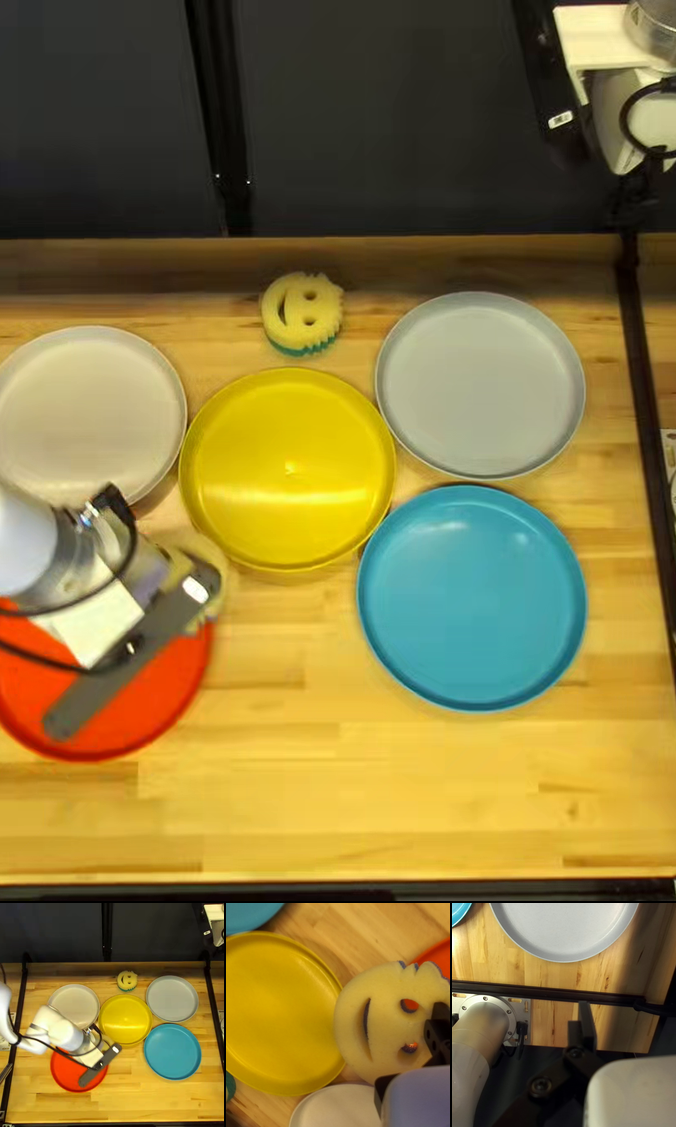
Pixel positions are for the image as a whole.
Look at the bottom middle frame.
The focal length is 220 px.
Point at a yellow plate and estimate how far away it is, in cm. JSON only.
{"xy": [269, 1015], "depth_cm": 33.2}
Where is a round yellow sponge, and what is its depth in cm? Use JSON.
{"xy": [385, 1021], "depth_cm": 16.2}
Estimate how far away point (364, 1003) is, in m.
0.165
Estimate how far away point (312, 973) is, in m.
0.296
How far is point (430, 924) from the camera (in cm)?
24.9
